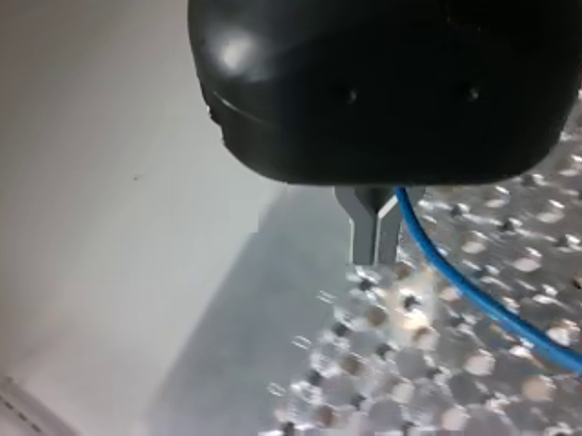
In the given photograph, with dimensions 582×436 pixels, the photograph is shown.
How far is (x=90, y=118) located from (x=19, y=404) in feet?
0.535

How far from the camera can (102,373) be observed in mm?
247

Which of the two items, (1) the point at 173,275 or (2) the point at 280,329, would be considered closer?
(2) the point at 280,329

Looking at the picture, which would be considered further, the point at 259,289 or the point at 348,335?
the point at 259,289

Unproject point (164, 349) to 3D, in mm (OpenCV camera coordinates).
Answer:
(-54, 56, 239)

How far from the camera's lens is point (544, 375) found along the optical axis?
172mm

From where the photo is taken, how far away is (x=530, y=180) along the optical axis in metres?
0.202

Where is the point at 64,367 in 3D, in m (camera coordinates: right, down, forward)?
(-0.102, 0.068, 0.258)

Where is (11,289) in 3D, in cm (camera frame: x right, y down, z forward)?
(-14.4, 3.7, 29.7)

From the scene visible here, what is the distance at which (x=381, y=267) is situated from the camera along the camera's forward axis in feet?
0.697

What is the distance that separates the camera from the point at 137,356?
0.243m

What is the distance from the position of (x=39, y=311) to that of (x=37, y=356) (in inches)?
0.95

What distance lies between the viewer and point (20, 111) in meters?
0.372

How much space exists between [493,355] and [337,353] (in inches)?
2.22

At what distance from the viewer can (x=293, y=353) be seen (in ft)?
0.697

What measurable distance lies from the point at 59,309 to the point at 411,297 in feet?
0.570

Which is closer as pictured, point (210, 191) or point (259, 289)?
point (259, 289)

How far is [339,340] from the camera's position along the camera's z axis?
20.7 centimetres

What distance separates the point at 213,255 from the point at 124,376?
0.209 ft

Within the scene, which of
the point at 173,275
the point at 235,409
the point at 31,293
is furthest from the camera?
the point at 31,293

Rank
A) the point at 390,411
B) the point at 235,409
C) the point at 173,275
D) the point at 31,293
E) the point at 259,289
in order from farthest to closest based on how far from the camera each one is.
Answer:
the point at 31,293 → the point at 173,275 → the point at 259,289 → the point at 235,409 → the point at 390,411

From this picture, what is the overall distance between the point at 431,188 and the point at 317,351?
79 millimetres

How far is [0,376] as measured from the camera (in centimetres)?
27.2
